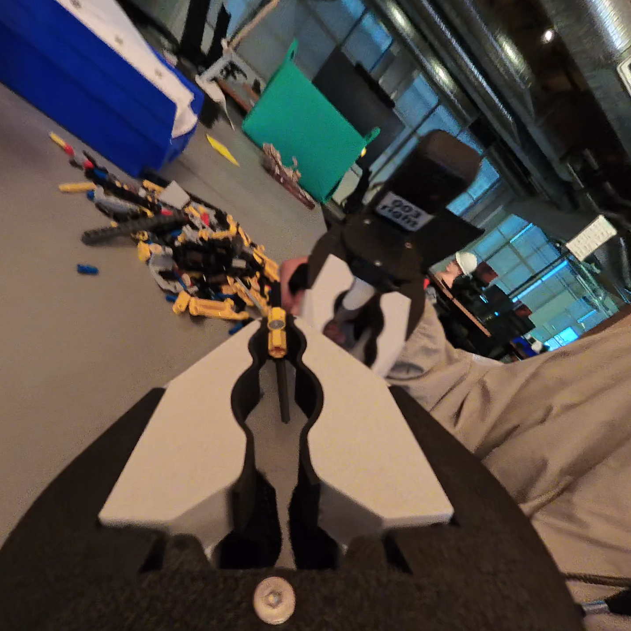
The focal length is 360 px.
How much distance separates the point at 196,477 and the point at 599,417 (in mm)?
438

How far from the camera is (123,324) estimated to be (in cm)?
25.1

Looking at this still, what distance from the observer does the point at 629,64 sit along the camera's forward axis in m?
3.123

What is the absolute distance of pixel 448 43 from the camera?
5.092 meters

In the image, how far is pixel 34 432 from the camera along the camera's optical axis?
0.515 ft

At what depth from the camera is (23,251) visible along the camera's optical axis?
231 mm

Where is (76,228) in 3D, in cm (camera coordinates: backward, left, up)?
(-29.0, 20.2, 7.2)

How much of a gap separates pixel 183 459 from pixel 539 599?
0.214ft

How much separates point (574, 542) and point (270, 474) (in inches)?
10.90

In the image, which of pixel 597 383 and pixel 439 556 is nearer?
pixel 439 556

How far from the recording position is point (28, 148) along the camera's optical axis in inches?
12.71

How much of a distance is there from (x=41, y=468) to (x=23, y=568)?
0.437 feet

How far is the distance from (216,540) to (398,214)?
27.8 centimetres

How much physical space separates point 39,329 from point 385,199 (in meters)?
0.256

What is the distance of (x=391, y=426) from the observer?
0.273 feet

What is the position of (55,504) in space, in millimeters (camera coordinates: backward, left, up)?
(-58, 48, -35)

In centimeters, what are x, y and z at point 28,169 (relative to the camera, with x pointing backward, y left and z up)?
(-29.9, 24.9, 12.5)

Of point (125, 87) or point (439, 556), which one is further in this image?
point (125, 87)

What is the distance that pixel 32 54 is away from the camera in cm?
36.0

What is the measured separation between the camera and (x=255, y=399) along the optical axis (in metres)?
0.103
